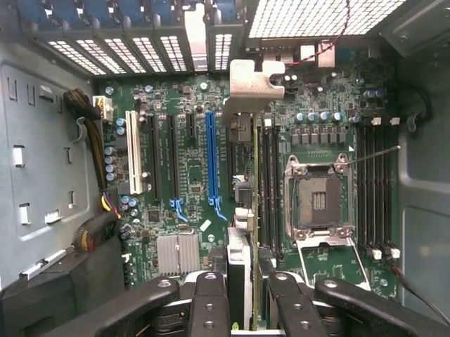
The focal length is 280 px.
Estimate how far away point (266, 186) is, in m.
0.30
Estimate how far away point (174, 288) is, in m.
0.10
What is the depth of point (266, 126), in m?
0.28
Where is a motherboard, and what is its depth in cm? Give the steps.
Pixel: (180, 171)
Endpoints: (106, 176), (395, 172)
Span in the image = sqrt((395 - 106)^2 + (176 - 172)^2) = 289 px
Actual span ≈ 31.5 cm
Depth = focal length * actual span / span in the image = 280 * 31.5 / 289 = 30.5 cm
